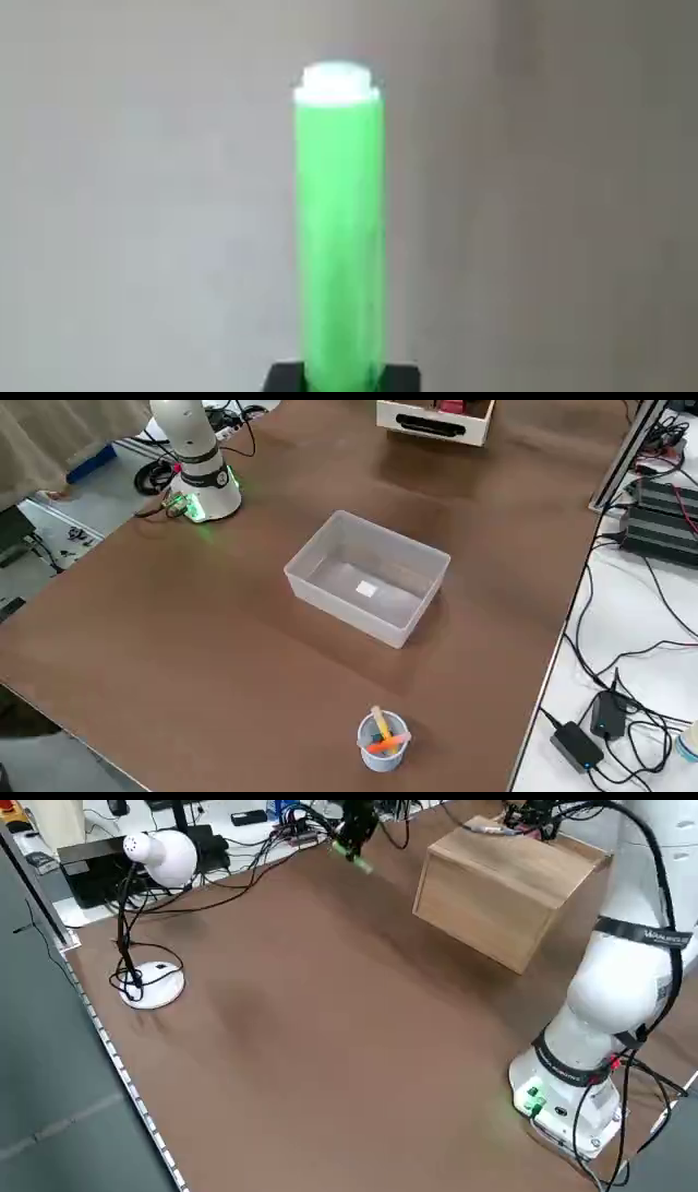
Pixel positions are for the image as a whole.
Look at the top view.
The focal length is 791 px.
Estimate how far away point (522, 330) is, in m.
0.353
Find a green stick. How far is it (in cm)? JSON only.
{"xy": [340, 222], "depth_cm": 14.5}
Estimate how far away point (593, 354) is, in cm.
35.4
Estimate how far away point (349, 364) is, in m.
0.148
